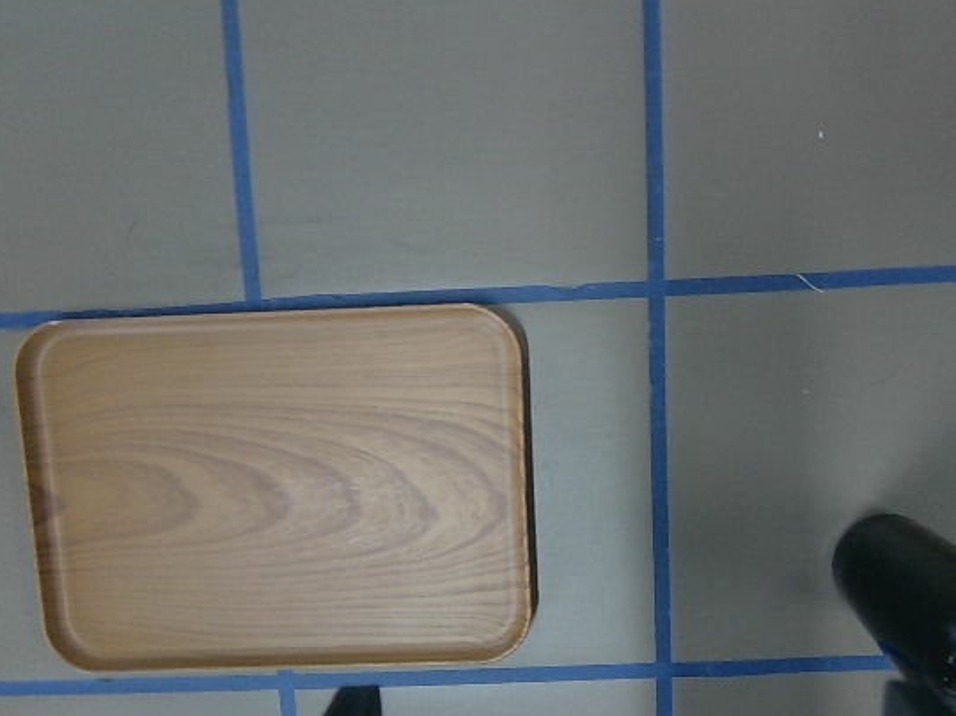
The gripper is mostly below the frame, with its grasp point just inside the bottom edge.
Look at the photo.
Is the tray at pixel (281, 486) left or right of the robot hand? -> Left
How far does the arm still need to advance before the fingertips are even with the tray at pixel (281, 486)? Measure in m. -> ~0.351m
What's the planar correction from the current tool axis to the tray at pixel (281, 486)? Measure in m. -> Left 0.192m, down 0.031m
